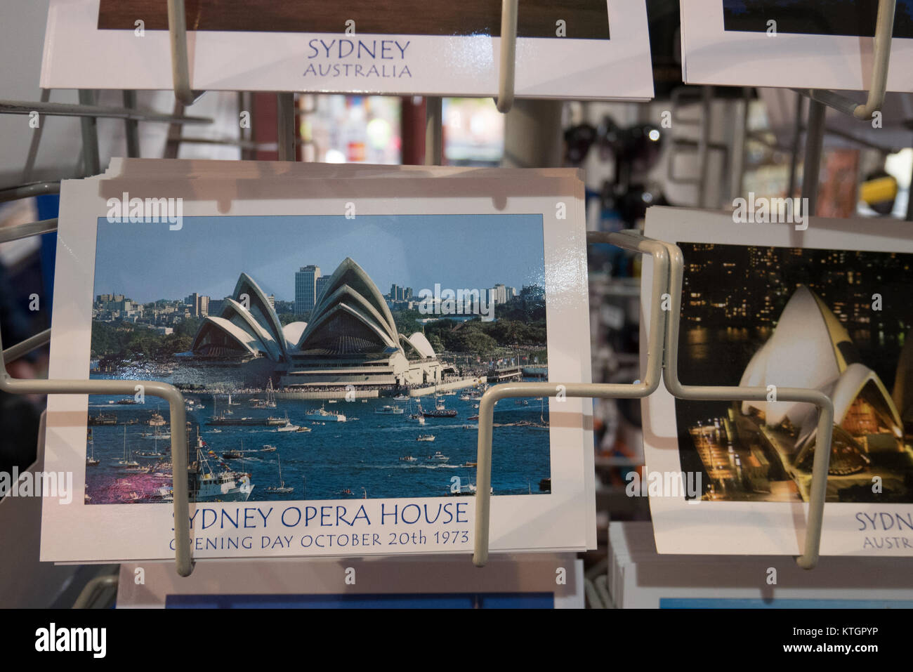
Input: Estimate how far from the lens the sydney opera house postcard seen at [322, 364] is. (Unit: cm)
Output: 24.8 cm
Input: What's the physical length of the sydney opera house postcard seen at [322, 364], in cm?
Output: 14.9 cm
